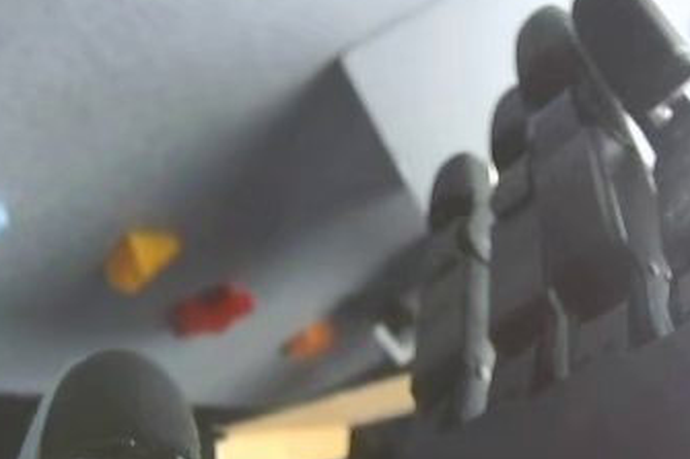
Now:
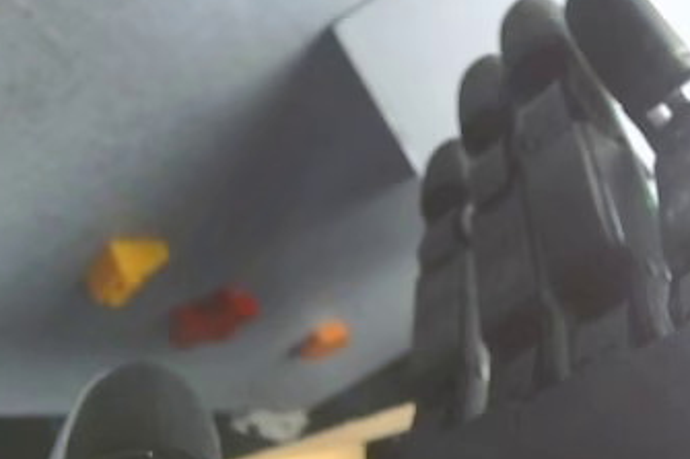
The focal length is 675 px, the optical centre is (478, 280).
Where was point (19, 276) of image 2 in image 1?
[46, 261]
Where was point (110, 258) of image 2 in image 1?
[128, 249]
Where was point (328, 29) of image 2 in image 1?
[336, 60]
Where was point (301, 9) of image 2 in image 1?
[313, 40]
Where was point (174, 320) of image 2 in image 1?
[176, 310]
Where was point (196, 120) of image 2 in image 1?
[216, 131]
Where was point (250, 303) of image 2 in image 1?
[246, 299]
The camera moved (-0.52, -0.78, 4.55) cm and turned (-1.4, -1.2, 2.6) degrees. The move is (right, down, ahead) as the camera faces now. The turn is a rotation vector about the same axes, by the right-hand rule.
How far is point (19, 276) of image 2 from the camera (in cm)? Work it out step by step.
In image 1: (46, 261)
Lens distortion: small
Corrected for the turn = (46, 261) rotated by (1.4, 1.2, -2.6) degrees = (65, 264)
Shift in x = 65 − 19 = 46 px
Pixels from centre = 65 − 478 = -413 px
Depth = (focal length × move right − pixels from centre × move ahead) / shift = (675 × (-0.52) − (-413) × 4.55) / 46 = (-351 − (-1879.15)) / 46 = 1528.15 / 46 = 33.2 cm
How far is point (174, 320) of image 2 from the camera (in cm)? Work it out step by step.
In image 1: (176, 310)
Lens distortion: small
Corrected for the turn = (176, 310) rotated by (1.4, 1.2, -2.6) degrees = (194, 307)
Shift in x = 194 − 174 = 20 px
Pixels from centre = 194 − 478 = -284 px
Depth = (focal length × move right − pixels from centre × move ahead) / shift = (675 × (-0.52) − (-284) × 4.55) / 20 = (-351 − (-1292.2)) / 20 = 941.2 / 20 = 47.1 cm
